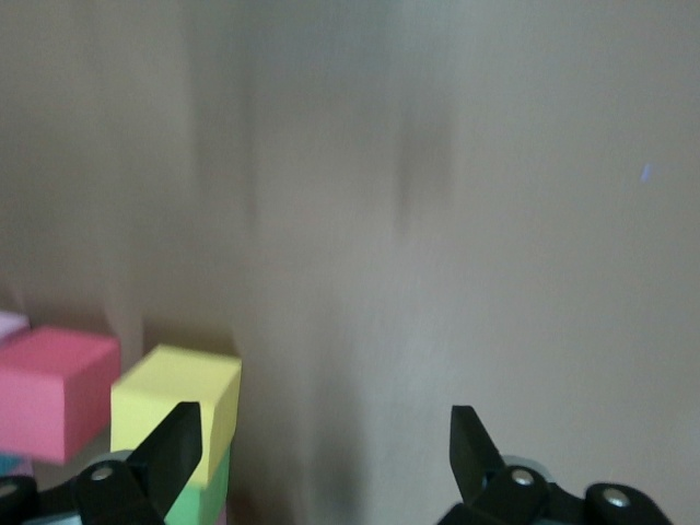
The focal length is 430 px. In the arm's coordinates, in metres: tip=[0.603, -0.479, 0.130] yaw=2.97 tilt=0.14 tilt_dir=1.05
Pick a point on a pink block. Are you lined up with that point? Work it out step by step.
Pink block: at (59, 372)
Going straight down, the gripper lands at: (348, 313)
Gap right in the picture ≈ -0.177 m
Gap up in the picture ≈ -0.021 m
Picture right, in the arm's axes = (cos(yaw), sin(yaw)) = (cos(2.97), sin(2.97)) = (-0.985, 0.171)
Picture up, in the arm's axes = (-sin(yaw), cos(yaw)) = (-0.171, -0.985)
Move = gap right × picture right + gap up × picture up = -0.177 × (-0.985, 0.171) + (-0.021) × (-0.171, -0.985) = (0.178, -0.010) m
New position = tip + move = (0.603, -0.479) + (0.178, -0.010) = (0.781, -0.489) m
Distance to move = √(0.178² + (-0.010)²) = 0.178 m
Lined up (within 0.02 m)? 0.178 ≥ 0.02, so no
